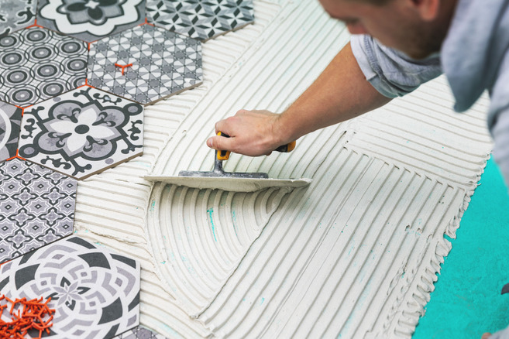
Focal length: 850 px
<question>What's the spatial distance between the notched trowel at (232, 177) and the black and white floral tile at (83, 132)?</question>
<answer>approximately 0.31 m</answer>
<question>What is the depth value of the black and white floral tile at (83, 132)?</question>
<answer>approximately 1.49 m</answer>
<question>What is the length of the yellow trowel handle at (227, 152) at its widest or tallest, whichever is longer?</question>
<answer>approximately 0.13 m</answer>
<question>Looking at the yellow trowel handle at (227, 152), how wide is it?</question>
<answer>approximately 0.04 m</answer>
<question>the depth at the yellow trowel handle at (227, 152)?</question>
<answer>approximately 1.38 m</answer>
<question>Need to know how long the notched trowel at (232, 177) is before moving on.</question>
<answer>approximately 0.26 m</answer>
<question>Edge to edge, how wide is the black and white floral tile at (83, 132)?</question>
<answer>approximately 0.21 m</answer>
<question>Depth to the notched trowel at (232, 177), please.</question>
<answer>approximately 1.35 m</answer>
